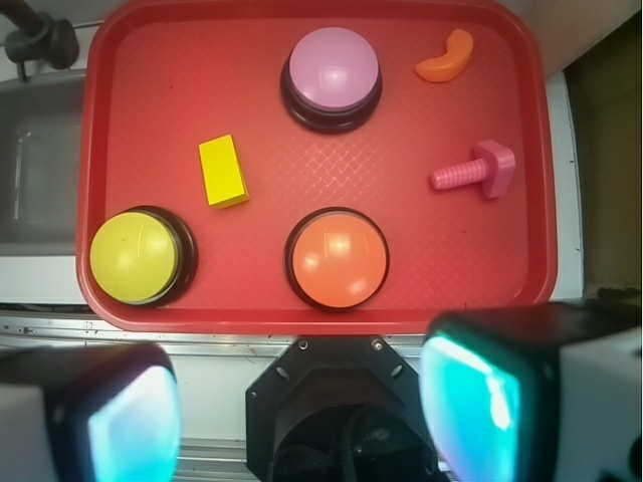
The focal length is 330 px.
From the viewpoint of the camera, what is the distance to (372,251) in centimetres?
25.6

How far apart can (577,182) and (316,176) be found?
0.267m

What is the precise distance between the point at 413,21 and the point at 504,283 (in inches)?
10.28

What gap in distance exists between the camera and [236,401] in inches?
11.32

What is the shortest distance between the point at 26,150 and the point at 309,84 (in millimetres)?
282

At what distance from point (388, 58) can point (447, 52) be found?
54mm

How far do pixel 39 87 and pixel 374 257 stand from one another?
36.4 cm

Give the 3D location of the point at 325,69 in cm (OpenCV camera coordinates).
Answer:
(1.6, -14.3, 26.4)

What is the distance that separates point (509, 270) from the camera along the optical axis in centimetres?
29.3

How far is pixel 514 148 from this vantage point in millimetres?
299

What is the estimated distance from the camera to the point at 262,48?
0.986 feet

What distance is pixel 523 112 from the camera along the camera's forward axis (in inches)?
11.78

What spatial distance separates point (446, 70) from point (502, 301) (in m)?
0.216

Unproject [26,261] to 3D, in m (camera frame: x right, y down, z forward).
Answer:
(-0.265, 0.015, 0.296)

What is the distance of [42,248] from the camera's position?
0.974 feet

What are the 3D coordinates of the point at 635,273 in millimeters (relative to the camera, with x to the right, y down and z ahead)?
(289, 24, 260)

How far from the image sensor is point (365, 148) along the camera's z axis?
296mm

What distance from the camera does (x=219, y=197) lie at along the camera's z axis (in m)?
0.275
